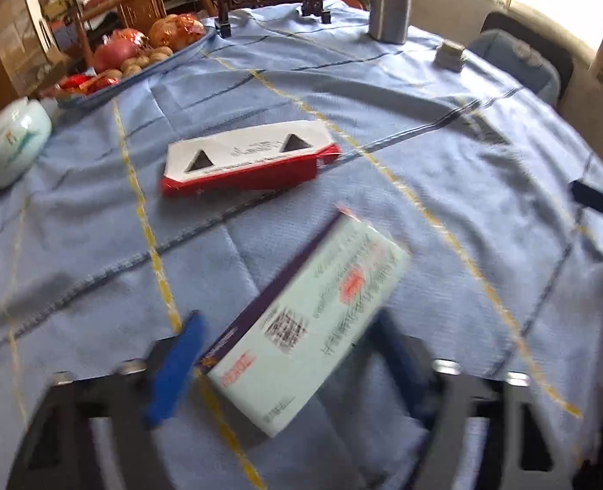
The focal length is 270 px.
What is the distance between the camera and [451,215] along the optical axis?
0.488 ft

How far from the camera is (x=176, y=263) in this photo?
13.4cm

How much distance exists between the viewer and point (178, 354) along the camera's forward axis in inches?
3.15

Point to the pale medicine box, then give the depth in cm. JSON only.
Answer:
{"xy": [311, 325], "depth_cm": 9.8}

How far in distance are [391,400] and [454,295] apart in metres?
0.063

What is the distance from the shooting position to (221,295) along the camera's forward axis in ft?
0.412

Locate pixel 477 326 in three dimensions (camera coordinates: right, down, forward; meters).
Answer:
(0.092, 0.042, 0.113)

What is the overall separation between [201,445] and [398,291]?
118 mm

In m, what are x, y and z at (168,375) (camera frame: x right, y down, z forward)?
(-0.042, 0.042, 0.070)

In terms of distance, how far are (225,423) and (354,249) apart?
0.096 meters

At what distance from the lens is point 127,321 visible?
0.116m

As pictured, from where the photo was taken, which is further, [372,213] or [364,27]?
[364,27]

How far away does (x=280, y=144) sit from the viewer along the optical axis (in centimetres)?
16.5

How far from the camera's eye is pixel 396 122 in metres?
0.199

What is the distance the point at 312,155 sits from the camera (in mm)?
153

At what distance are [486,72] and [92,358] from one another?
57.8 cm

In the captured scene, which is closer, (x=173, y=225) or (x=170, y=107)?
(x=173, y=225)

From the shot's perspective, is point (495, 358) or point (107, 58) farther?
point (107, 58)
